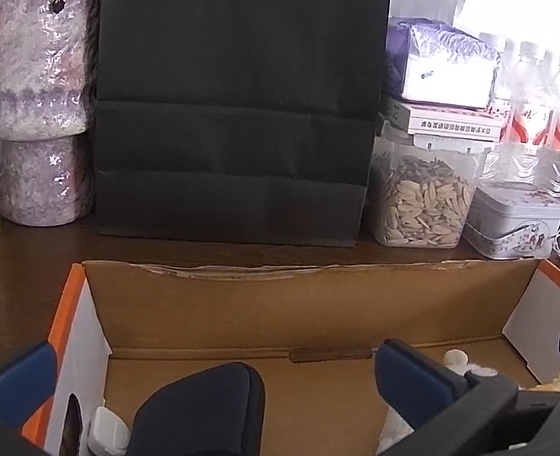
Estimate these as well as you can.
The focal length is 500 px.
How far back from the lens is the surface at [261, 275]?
300mm

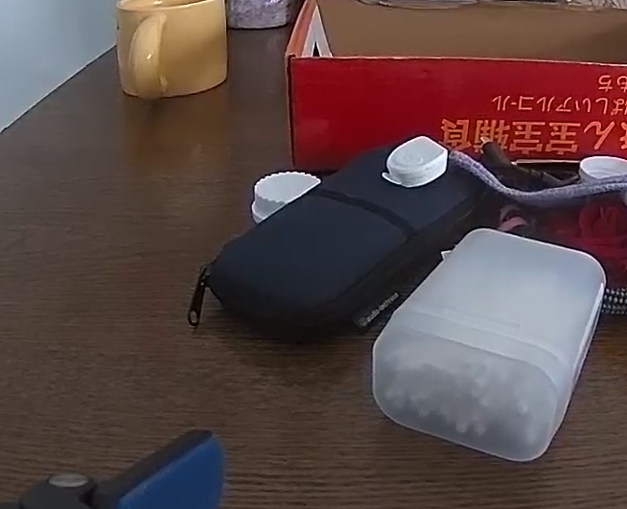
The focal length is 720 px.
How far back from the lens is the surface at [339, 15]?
597mm

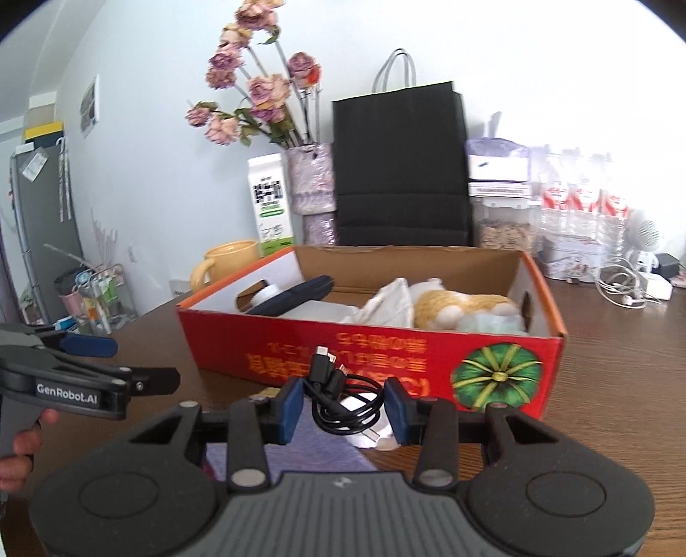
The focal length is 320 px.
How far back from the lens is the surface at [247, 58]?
647mm

